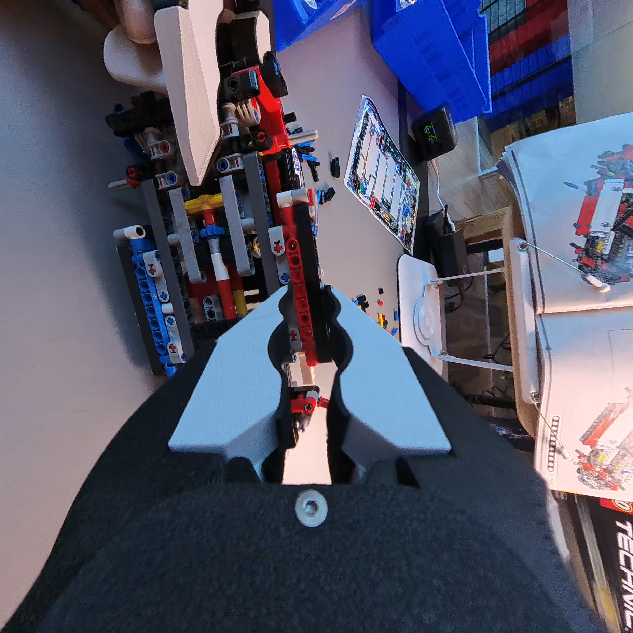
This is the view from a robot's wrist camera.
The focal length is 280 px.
> Identify the one closer to the camera: pixel (x=205, y=321) or pixel (x=631, y=234).
pixel (x=205, y=321)
> From the camera, how far is pixel (x=308, y=595)?
4.0 centimeters
> At what distance from the camera does pixel (x=361, y=150) appear?
39.1 centimeters
> How far is pixel (x=278, y=137) from where the picture was taken?
14.9 centimeters
> For my depth test, please say which of pixel (x=421, y=160) and pixel (x=17, y=477) is the farther object.
pixel (x=421, y=160)
> Estimate the real-world distance between pixel (x=205, y=321) and pixel (x=278, y=137).
11.4 centimeters
> Distance, pixel (x=361, y=150) to pixel (x=421, y=160)?
22.6 centimeters
